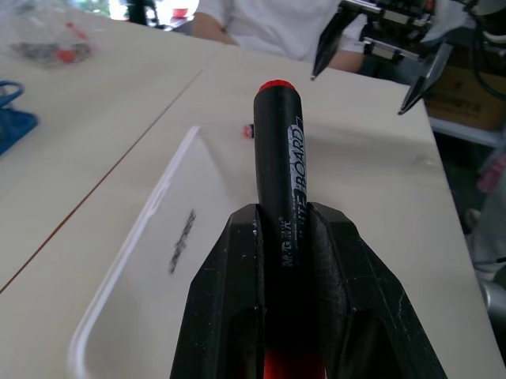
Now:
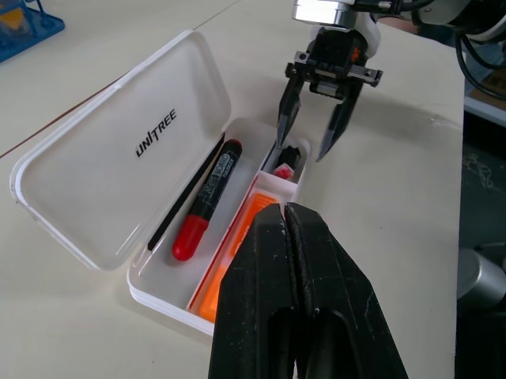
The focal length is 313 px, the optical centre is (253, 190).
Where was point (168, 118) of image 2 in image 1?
[190, 221]
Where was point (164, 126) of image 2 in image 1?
[188, 231]
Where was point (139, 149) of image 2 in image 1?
[172, 265]
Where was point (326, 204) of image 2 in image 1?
hidden
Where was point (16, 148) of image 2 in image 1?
[17, 274]
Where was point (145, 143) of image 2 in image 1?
[175, 256]
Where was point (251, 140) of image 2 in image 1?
hidden
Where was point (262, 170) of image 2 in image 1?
hidden
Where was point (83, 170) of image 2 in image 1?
[132, 312]
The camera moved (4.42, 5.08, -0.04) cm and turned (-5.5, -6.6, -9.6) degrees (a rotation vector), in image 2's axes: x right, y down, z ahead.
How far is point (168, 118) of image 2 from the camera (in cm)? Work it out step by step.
Match in image 1: (190, 221)
Lens distortion: small
With the camera's turn undone = (190, 221) rotated by (5.5, 6.6, 9.6) degrees = (225, 183)
Parallax in y = 183 - 118 = 65 px
Pixels from centre = 183 - 190 = -7 px
Depth = (focal length * move down - pixels from centre * move ahead) / parallax = (313 * 5.08 - (-7) * (-0.04)) / 65 = (1590.04 - 0.28) / 65 = 1589.76 / 65 = 24.5 cm
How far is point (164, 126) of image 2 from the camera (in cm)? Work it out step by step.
Match in image 1: (188, 231)
Lens distortion: small
With the camera's turn undone = (188, 231) rotated by (5.5, 6.6, 9.6) degrees = (222, 192)
Parallax in y = 192 - 126 = 66 px
Pixels from centre = 192 - 190 = 2 px
Depth = (focal length * move down - pixels from centre * move ahead) / parallax = (313 * 5.08 - 2 * (-0.04)) / 66 = (1590.04 - (-0.08)) / 66 = 1590.12 / 66 = 24.1 cm
